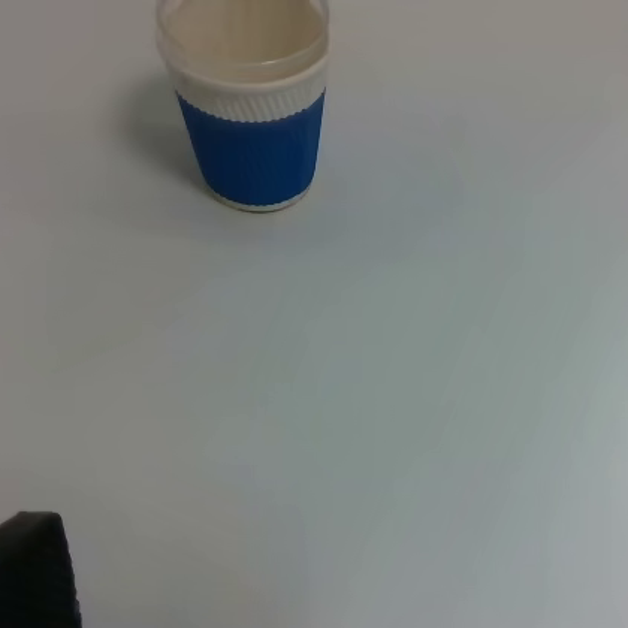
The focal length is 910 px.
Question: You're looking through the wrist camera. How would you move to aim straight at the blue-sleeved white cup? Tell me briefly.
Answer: Move 6.5 centimeters to the left and 1.2 centimeters up.

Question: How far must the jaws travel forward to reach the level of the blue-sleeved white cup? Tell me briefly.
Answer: Around 25.0 centimeters forward.

